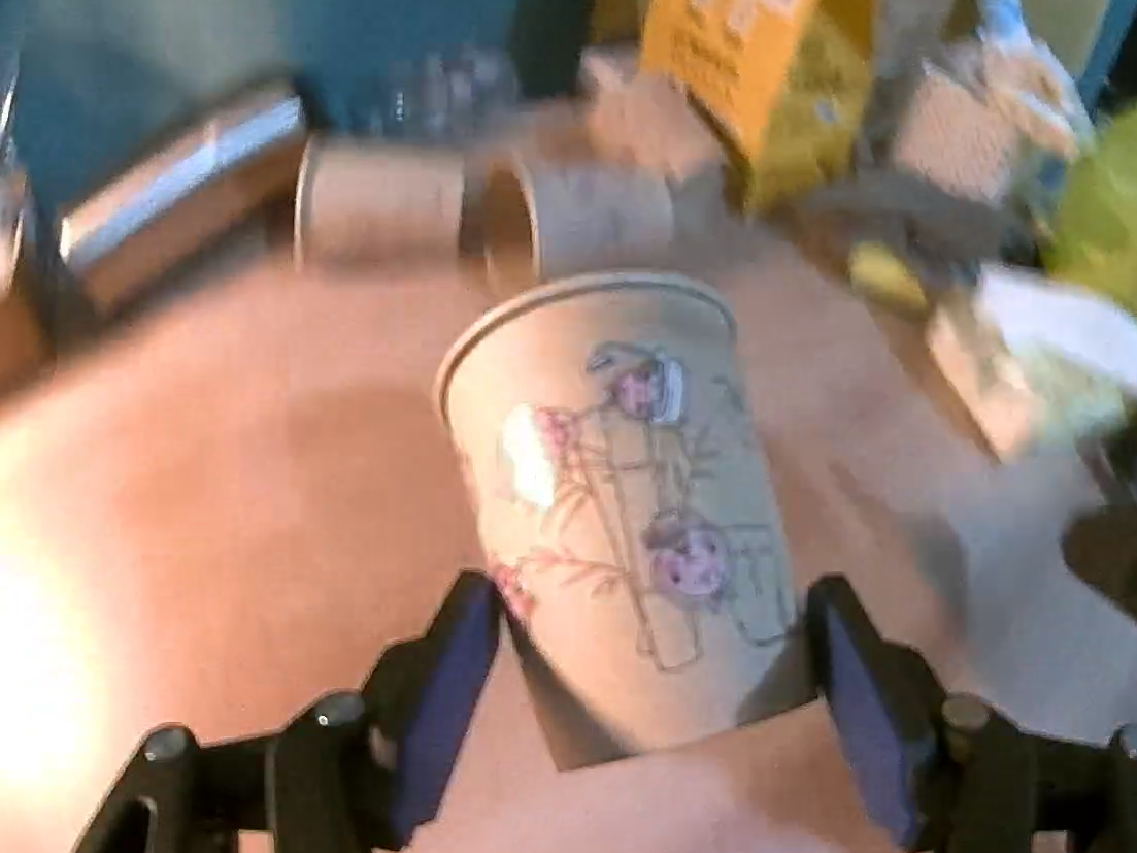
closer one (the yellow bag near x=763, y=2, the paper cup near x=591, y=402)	paper cup
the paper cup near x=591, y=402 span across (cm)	5.6
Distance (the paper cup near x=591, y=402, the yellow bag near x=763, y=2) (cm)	31.1
